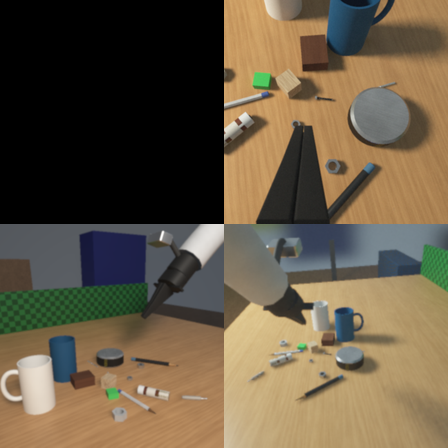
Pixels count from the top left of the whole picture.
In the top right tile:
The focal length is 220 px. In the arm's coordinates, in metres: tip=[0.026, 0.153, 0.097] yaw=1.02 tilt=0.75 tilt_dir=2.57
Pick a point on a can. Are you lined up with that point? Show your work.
Can: pixel (378, 116)
Where the gripper would land if lowered vertically: (307, 154)
Error right in the image ~ 0.101 m
Error up in the image ~ 0.048 m
Image right, in the arm's axes = (cos(yaw), sin(yaw)) = (cos(1.02), sin(1.02)) = (0.523, 0.852)
Image up, in the arm's axes = (-sin(yaw), cos(yaw)) = (-0.852, 0.523)
Move = error right * image right + error up * image up = 0.101 * (0.523, 0.852) + 0.048 * (-0.852, 0.523) = (0.012, 0.111) m
Target = tip + move = (0.026, 0.153) + (0.012, 0.111) = (0.038, 0.264) m
Length of the move = sqrt(0.012**2 + 0.111**2) = 0.112 m
Lined up (within 0.02 m)? 0.112 >= 0.02, so no
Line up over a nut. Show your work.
Nut: pixel (337, 166)
Where the gripper would land if lowered vertically: (307, 154)
Error right in the image ~ 0.043 m
Error up in the image ~ -0.018 m
Image right, in the arm's axes = (cos(yaw), sin(yaw)) = (cos(1.02), sin(1.02)) = (0.523, 0.852)
Image up, in the arm's axes = (-sin(yaw), cos(yaw)) = (-0.852, 0.523)
Move = error right * image right + error up * image up = 0.043 * (0.523, 0.852) + (-0.018) * (-0.852, 0.523) = (0.038, 0.027) m
Target = tip + move = (0.026, 0.153) + (0.038, 0.027) = (0.064, 0.180) m
Length of the move = sqrt(0.038**2 + 0.027**2) = 0.047 m
Lined up already (within 0.02 m)? 0.047 >= 0.02, so no
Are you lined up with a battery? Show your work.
Battery: pixel (230, 132)
Where the gripper would land if lowered vertically: (307, 154)
Error right in the image ~ -0.111 m
Error up in the image ~ 0.029 m
Image right, in the arm's axes = (cos(yaw), sin(yaw)) = (cos(1.02), sin(1.02)) = (0.523, 0.852)
Image up, in the arm's axes = (-sin(yaw), cos(yaw)) = (-0.852, 0.523)
Move = error right * image right + error up * image up = -0.111 * (0.523, 0.852) + 0.029 * (-0.852, 0.523) = (-0.083, -0.079) m
Target = tip + move = (0.026, 0.153) + (-0.083, -0.079) = (-0.057, 0.074) m
Length of the move = sqrt((-0.083)**2 + (-0.079)**2) = 0.115 m
Lined up (within 0.02 m)? 0.115 >= 0.02, so no
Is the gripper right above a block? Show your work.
Block: pixel (289, 83)
Where the gripper would land if lowered vertically: (307, 154)
Error right in the image ~ -0.027 m
Error up in the image ~ 0.103 m
Image right, in the arm's axes = (cos(yaw), sin(yaw)) = (cos(1.02), sin(1.02)) = (0.523, 0.852)
Image up, in the arm's axes = (-sin(yaw), cos(yaw)) = (-0.852, 0.523)
Move = error right * image right + error up * image up = -0.027 * (0.523, 0.852) + 0.103 * (-0.852, 0.523) = (-0.102, 0.031) m
Target = tip + move = (0.026, 0.153) + (-0.102, 0.031) = (-0.076, 0.184) m
Length of the move = sqrt((-0.102)**2 + 0.031**2) = 0.107 m
Lined up (within 0.02 m)? 0.107 >= 0.02, so no
